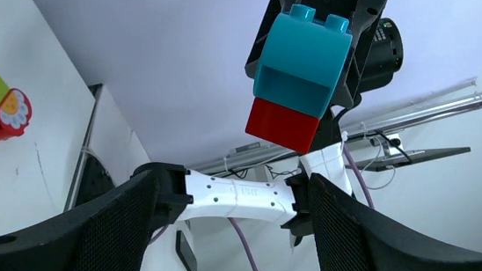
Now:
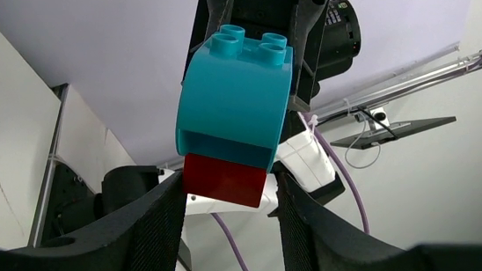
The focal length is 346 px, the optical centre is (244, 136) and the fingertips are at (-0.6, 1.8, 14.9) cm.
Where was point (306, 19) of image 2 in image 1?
[361, 22]
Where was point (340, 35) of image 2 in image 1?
[384, 51]
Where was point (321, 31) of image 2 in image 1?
[370, 42]
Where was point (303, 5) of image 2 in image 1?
[359, 13]
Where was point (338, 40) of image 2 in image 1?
[382, 56]
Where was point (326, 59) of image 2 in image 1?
[369, 73]
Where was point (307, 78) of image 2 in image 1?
[354, 78]
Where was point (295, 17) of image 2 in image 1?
[352, 18]
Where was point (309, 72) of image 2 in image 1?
[356, 72]
